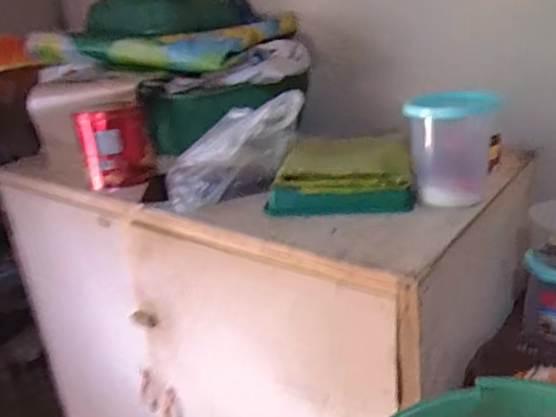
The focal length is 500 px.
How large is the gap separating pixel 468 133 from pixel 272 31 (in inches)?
25.82

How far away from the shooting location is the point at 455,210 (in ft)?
2.505

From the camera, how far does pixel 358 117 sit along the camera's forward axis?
1385 millimetres

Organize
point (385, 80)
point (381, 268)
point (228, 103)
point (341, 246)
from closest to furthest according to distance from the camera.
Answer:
point (381, 268), point (341, 246), point (228, 103), point (385, 80)

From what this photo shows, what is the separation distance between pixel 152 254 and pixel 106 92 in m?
0.377

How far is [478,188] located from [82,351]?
4.587 ft

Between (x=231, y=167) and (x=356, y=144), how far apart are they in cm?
23.1

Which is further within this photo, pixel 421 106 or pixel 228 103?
pixel 228 103

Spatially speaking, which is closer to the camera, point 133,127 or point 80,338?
point 133,127

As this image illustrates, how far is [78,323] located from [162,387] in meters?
0.655

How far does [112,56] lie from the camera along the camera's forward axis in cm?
116.8

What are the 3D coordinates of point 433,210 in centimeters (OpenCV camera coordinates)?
(24.0, 0.2, 77.1)

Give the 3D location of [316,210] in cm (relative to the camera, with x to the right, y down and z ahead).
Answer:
(5.9, 0.2, 77.8)

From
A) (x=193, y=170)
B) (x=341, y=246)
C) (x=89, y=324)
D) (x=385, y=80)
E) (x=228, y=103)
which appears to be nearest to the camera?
(x=341, y=246)

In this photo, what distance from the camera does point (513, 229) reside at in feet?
3.039

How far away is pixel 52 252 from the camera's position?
1.466 metres

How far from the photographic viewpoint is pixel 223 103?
1.176 meters

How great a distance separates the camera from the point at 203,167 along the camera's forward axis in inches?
34.63

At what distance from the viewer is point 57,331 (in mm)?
1624

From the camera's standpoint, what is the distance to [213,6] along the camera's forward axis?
4.590 feet

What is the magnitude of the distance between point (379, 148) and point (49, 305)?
122.9 cm

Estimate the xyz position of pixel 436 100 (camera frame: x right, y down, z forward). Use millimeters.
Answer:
(242, -165, 765)

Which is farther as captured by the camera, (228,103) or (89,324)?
(89,324)
